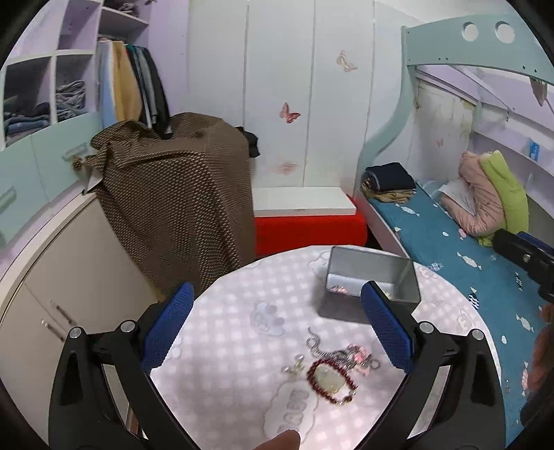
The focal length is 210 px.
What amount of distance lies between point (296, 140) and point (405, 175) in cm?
73.8

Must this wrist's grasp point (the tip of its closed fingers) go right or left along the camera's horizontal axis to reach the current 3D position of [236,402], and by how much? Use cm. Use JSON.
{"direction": "left", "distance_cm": 4.9}

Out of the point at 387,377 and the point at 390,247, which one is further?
the point at 390,247

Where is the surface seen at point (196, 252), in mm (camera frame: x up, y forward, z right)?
(-99, 667, -271)

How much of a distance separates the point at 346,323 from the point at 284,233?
92.9 centimetres

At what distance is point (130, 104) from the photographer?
25.57 inches

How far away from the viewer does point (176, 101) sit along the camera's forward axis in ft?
3.27

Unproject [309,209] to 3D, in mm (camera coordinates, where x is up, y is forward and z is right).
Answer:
(75, 1181, 177)

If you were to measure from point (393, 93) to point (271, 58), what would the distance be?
813mm

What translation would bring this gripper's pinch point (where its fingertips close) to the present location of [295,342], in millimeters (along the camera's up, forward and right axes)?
(-130, 129, 25)

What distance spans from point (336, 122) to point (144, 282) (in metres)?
1.41

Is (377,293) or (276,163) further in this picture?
(276,163)

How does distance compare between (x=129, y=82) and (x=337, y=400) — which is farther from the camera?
(x=129, y=82)

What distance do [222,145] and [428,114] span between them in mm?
1464

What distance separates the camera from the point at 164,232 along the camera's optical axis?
2.196 feet

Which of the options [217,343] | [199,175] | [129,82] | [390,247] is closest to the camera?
[217,343]

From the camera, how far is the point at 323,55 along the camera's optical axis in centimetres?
95.4

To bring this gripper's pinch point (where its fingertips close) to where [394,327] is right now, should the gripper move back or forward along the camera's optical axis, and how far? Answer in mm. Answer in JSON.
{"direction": "back", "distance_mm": 60}

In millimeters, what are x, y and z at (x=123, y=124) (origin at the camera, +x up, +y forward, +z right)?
(405, 630, -635)

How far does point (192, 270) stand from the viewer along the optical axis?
28.45 inches

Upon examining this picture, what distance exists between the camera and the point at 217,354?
0.24 metres

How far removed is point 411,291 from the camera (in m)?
0.27

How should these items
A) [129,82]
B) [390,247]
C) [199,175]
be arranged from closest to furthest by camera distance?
[199,175], [129,82], [390,247]

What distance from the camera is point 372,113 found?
1.16 m

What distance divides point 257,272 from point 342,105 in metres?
1.21

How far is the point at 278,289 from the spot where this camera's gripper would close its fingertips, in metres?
0.22

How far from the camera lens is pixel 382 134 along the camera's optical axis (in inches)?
47.95
